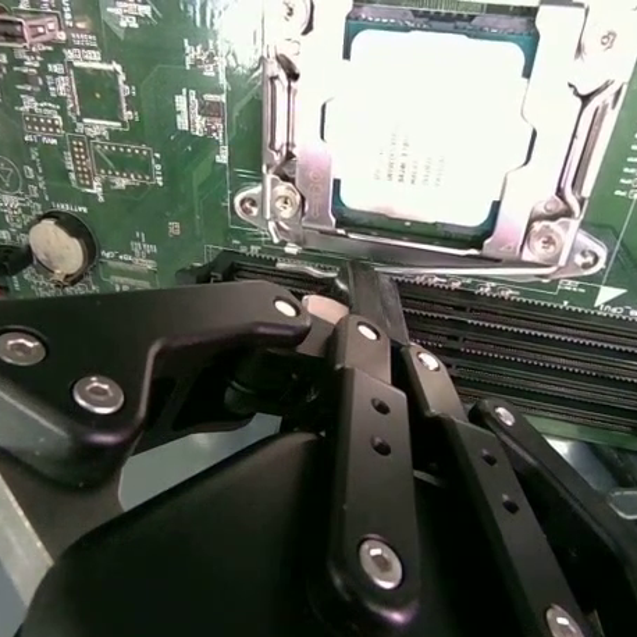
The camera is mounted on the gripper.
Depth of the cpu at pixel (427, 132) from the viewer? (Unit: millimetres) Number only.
132
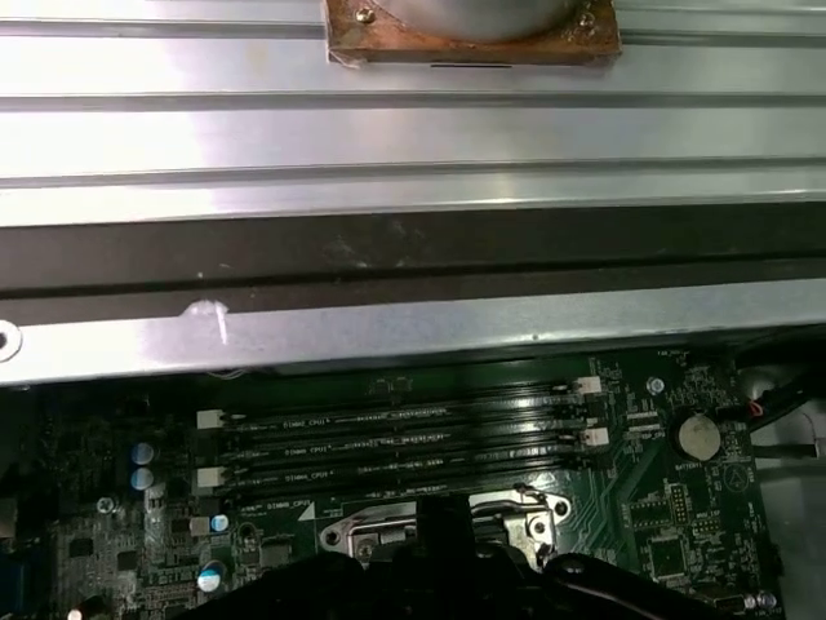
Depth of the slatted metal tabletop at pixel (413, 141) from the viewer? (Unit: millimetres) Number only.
261
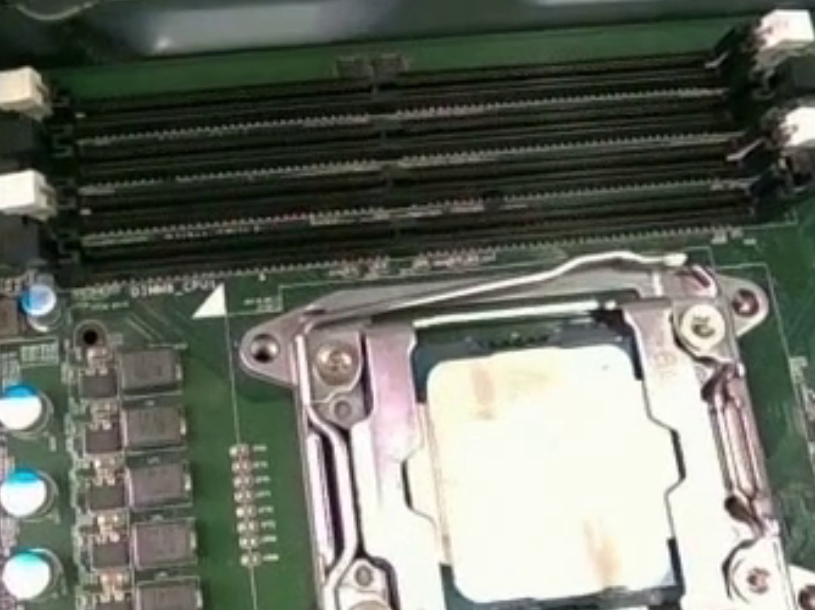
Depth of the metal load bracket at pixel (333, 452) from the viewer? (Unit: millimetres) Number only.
176
